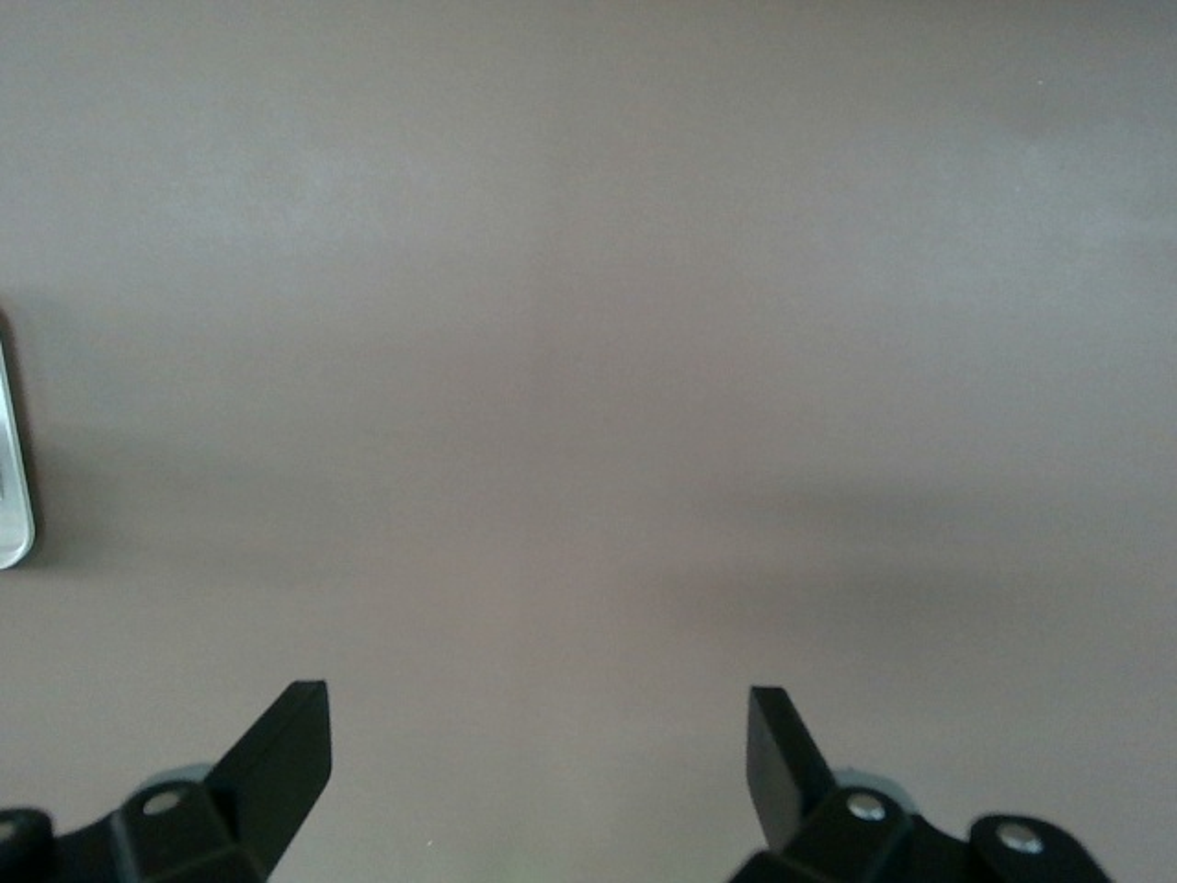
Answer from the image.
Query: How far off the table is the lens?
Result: It's 0.546 m up.
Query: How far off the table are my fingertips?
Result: The drop is 0.395 m.
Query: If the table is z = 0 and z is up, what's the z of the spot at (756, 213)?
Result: It's 0.000 m up.
